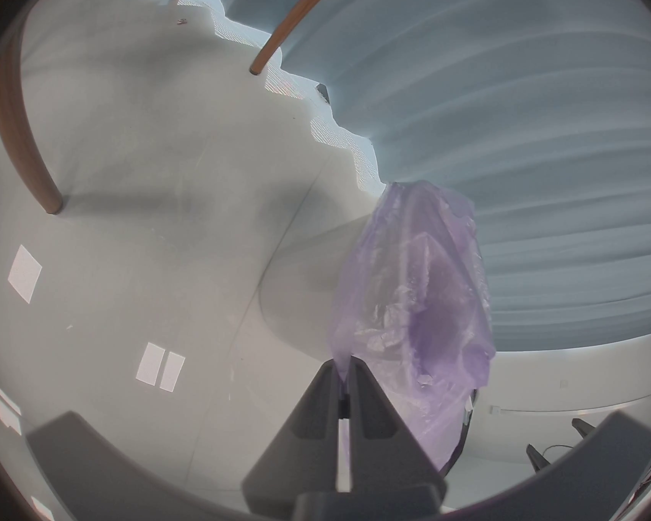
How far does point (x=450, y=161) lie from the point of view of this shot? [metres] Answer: About 0.383 metres.
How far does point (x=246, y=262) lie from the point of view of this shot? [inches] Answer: About 11.2 inches.
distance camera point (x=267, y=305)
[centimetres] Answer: About 27.4 centimetres.
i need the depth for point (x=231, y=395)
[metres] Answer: About 0.230 metres.
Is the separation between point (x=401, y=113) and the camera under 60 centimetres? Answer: Yes.
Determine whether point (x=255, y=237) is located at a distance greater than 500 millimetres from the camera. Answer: No.
